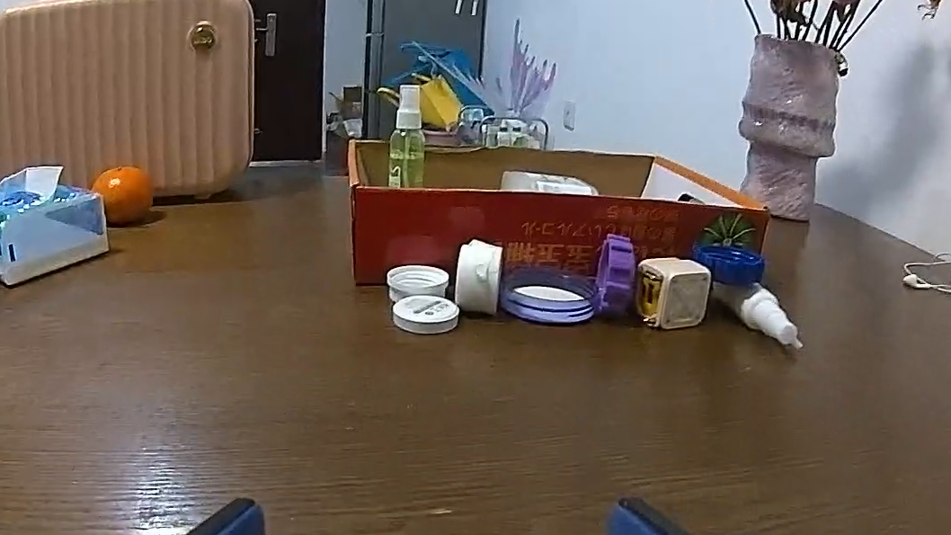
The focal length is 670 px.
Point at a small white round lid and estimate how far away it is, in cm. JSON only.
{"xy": [420, 313], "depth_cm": 40.5}
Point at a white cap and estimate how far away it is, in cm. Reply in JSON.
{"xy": [409, 97], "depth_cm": 57.9}
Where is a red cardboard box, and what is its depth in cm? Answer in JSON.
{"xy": [659, 203], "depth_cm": 46.4}
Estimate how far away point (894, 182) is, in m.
0.798
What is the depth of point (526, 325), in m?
0.421
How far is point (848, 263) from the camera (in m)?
0.628
